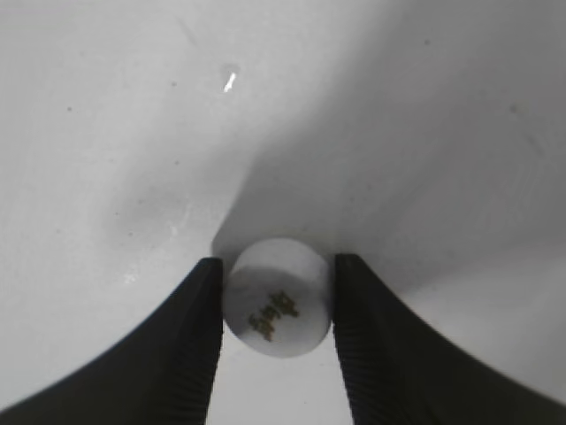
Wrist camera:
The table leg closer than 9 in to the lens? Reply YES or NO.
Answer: This photo doesn't show any table leg.
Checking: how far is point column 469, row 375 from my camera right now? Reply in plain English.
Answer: Its depth is about 2.6 in.
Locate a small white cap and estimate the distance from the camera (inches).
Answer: column 279, row 308, 4.2 in
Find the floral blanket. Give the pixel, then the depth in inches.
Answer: I don't see any floral blanket in this image.
